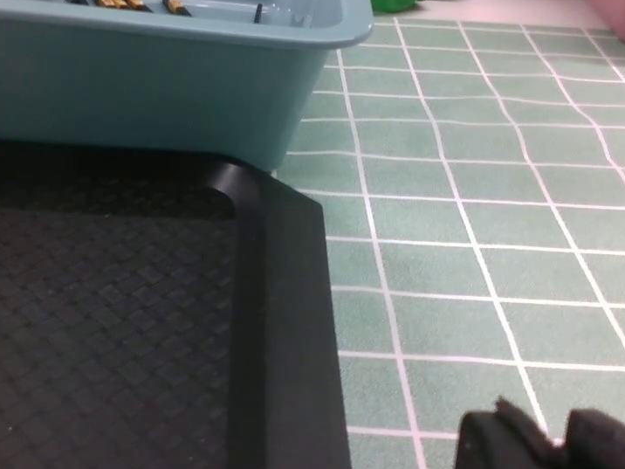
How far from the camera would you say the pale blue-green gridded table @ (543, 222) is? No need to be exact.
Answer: 16 inches
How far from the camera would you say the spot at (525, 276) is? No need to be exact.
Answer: 15 inches
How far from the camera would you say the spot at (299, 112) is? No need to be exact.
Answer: 15 inches
